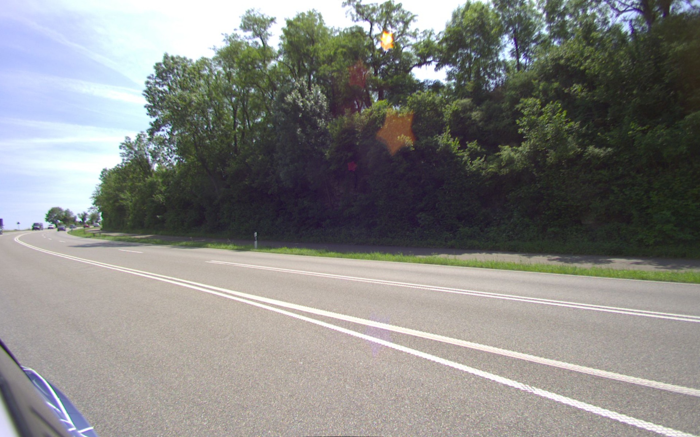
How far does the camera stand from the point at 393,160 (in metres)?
22.1

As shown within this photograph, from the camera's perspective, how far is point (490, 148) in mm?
22820

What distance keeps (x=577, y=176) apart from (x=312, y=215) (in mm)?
18569

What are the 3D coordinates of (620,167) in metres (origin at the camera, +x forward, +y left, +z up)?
(15.88, -12.05, 2.11)

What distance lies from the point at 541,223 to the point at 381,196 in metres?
9.18

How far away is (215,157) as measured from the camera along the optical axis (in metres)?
37.6

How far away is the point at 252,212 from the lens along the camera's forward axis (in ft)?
113

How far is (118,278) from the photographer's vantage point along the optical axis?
10.4 metres

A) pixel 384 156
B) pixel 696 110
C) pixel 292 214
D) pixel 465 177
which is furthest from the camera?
pixel 292 214

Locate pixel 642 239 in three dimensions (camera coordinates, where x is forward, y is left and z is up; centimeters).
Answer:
(1480, -1211, -89)

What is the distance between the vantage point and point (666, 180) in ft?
48.3

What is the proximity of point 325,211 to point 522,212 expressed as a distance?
16.4 metres

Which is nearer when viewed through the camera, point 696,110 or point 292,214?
point 696,110

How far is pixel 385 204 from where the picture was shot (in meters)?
23.2

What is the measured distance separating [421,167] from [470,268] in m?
11.2

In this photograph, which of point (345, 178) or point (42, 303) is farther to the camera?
point (345, 178)

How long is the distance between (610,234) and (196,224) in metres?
41.2

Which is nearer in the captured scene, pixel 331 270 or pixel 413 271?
pixel 413 271

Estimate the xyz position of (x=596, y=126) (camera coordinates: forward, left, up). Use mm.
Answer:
(18654, -12913, 4502)

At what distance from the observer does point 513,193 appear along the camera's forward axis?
18622 mm

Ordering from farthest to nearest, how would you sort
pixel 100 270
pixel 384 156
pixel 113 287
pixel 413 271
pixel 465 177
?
pixel 384 156, pixel 465 177, pixel 100 270, pixel 413 271, pixel 113 287

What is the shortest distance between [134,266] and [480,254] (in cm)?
1494

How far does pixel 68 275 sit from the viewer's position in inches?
446
